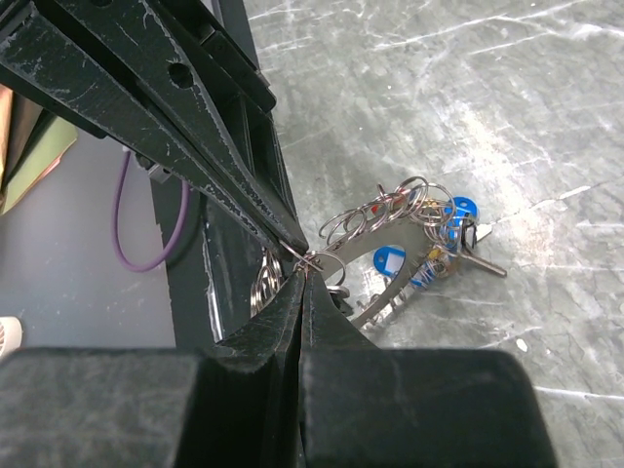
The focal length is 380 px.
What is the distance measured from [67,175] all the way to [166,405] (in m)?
0.601

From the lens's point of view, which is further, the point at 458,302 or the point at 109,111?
the point at 458,302

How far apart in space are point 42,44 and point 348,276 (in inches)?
9.60

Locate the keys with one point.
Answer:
[455,209]

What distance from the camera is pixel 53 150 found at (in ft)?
1.802

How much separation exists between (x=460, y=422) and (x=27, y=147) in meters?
0.729

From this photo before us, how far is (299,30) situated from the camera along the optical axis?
0.406m

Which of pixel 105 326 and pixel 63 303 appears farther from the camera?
pixel 63 303

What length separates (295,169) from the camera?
0.365 m

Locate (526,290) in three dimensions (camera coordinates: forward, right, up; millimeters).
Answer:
(258, 141, -39)

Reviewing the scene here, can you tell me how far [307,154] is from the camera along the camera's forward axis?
362 mm

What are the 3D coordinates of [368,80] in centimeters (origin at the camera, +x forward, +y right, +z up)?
(35.3, 4.5, 14.0)

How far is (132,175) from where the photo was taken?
0.461m

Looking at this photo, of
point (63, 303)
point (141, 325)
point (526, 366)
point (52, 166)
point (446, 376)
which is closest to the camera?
point (446, 376)

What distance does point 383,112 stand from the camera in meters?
0.338

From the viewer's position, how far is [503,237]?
27.2cm

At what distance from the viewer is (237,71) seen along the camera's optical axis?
0.578 feet

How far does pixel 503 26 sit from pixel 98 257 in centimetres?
48.0
